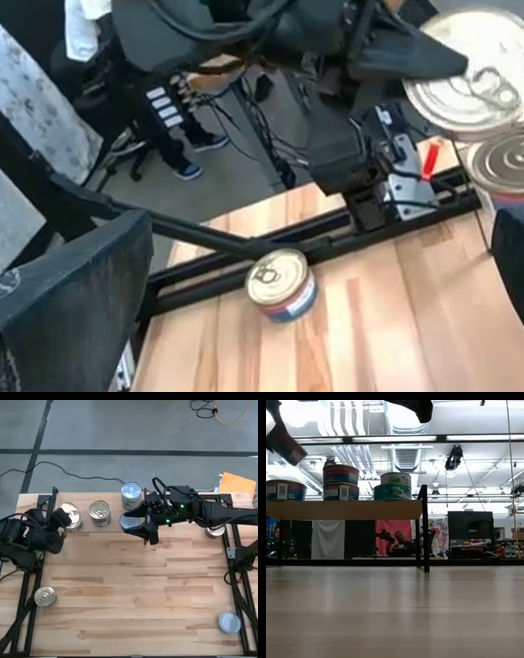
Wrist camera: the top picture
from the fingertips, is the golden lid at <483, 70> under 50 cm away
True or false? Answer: True.
